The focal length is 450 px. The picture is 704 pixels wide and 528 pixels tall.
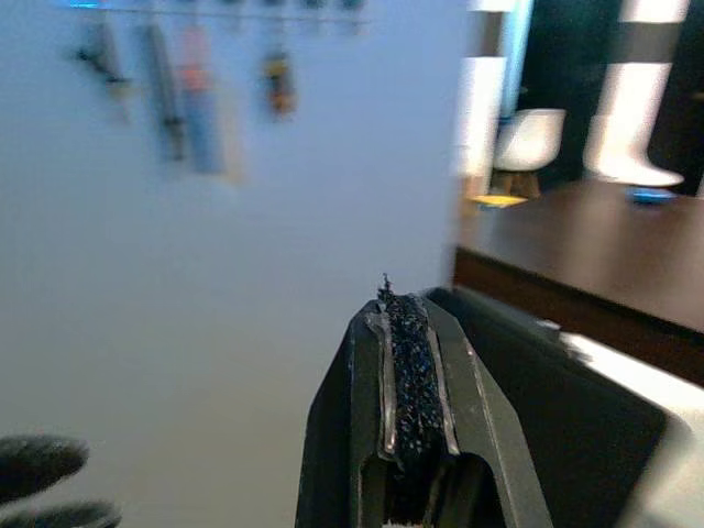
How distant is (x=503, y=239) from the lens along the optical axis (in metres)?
0.828

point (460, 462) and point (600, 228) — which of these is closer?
point (460, 462)

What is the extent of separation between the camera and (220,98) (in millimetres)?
441

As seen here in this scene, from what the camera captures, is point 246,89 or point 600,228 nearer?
point 246,89

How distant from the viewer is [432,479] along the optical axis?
0.217 feet

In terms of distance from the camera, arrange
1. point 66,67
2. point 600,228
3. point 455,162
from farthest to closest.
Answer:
1. point 600,228
2. point 455,162
3. point 66,67

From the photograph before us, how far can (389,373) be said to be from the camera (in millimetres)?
76

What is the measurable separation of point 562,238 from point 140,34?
75.7 cm

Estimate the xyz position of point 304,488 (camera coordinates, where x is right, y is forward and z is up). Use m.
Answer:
(-0.007, 0.065, -0.034)

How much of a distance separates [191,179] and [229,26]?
5.95 inches

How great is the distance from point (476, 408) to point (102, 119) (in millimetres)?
444

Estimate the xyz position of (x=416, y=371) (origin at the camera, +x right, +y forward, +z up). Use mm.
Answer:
(11, 77, -19)

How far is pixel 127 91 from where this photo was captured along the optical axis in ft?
1.337

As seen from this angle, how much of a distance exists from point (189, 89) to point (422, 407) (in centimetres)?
43.5

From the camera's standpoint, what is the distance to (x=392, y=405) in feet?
0.232

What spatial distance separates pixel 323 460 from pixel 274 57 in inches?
17.98

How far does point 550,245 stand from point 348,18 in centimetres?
55.8

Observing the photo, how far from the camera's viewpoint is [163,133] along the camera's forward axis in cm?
43.0

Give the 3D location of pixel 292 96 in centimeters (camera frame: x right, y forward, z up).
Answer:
(-6.3, 47.1, 17.1)

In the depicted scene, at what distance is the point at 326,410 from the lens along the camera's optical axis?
74 mm

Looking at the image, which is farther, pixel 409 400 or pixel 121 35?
pixel 121 35

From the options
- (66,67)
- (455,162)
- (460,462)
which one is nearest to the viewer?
(460,462)

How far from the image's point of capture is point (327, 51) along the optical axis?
47.4cm
